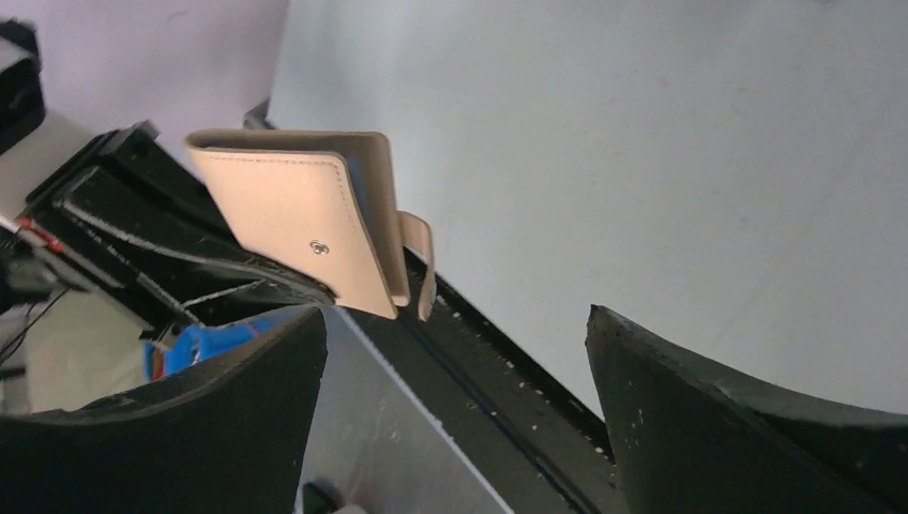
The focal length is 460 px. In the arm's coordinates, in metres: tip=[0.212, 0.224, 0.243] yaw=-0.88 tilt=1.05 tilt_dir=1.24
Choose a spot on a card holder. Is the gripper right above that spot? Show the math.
Card holder: pixel (311, 213)
Spot straight below the gripper: (681, 271)
Error right in the picture ≈ -0.076 m
Error up in the picture ≈ 0.033 m
Picture right, in the arm's axes = (cos(yaw), sin(yaw)) = (cos(-0.88), sin(-0.88)) = (0.637, -0.771)
Picture up, in the arm's axes = (-sin(yaw), cos(yaw)) = (0.771, 0.637)
Move = error right × picture right + error up × picture up = -0.076 × (0.637, -0.771) + 0.033 × (0.771, 0.637) = (-0.023, 0.080) m
New position = tip + move = (0.212, 0.224) + (-0.023, 0.080) = (0.189, 0.304) m
Distance to move = √((-0.023)² + 0.080²) = 0.083 m
Lined up (within 0.02 m)? 0.083 ≥ 0.02, so no
